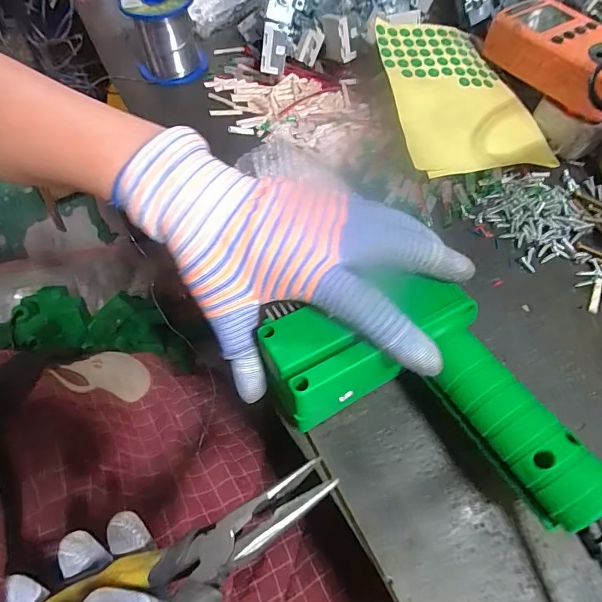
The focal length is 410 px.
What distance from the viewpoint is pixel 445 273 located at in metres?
0.215

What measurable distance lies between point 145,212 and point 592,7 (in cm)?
41.5

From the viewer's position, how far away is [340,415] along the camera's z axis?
9.58 inches

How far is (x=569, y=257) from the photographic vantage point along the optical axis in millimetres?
300

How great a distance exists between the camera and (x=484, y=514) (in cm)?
21.8

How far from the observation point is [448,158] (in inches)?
12.64

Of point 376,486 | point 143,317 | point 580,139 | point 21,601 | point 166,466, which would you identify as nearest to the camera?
point 21,601

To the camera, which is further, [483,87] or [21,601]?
[483,87]

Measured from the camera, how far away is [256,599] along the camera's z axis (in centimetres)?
29.3

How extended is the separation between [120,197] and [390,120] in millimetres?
246

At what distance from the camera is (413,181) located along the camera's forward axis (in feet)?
1.078

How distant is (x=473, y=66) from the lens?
358 mm

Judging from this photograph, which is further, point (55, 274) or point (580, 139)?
point (55, 274)

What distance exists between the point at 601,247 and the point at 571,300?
2.18 inches

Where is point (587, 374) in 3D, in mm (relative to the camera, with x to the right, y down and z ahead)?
(180, 47, 259)

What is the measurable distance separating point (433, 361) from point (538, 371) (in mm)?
114

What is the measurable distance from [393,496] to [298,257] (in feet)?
0.454

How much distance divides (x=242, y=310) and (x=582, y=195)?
0.961 feet

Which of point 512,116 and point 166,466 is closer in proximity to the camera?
point 166,466

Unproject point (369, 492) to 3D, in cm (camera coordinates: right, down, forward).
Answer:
(3.7, 10.4, 22.4)

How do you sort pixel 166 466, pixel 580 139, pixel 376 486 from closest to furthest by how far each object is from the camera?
pixel 376 486 → pixel 166 466 → pixel 580 139

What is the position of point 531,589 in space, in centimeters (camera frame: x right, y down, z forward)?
(11.4, 14.3, 20.4)

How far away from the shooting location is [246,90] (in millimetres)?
391
